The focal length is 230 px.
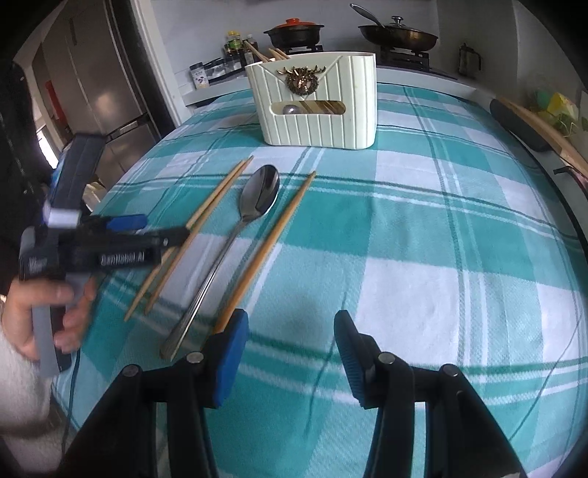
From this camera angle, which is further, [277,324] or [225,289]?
[225,289]

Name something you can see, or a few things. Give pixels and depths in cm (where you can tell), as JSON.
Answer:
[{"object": "holder", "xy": [315, 103], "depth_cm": 22.8}, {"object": "cutting board", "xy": [532, 124]}, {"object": "fridge", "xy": [103, 85]}]

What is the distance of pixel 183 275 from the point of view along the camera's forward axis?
18.4cm

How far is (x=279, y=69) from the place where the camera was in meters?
0.198

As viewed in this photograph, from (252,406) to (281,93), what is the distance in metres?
0.311

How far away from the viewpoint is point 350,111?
218 mm

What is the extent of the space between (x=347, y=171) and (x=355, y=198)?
49 mm

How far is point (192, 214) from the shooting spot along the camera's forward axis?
234 mm

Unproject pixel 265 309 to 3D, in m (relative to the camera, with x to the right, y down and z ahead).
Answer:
(-0.017, 0.038, 0.152)

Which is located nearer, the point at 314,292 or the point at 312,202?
the point at 314,292

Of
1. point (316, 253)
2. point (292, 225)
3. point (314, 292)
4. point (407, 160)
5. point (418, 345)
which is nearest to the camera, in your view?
point (418, 345)

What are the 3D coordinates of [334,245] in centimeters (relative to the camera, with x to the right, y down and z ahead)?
(3.6, -0.7, 17.6)

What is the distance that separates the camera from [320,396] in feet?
0.366

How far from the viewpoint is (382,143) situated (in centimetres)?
26.5

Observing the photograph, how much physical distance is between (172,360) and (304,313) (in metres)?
0.104

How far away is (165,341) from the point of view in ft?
0.480

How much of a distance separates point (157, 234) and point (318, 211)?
0.145 meters

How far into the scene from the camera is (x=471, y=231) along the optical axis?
0.158 meters
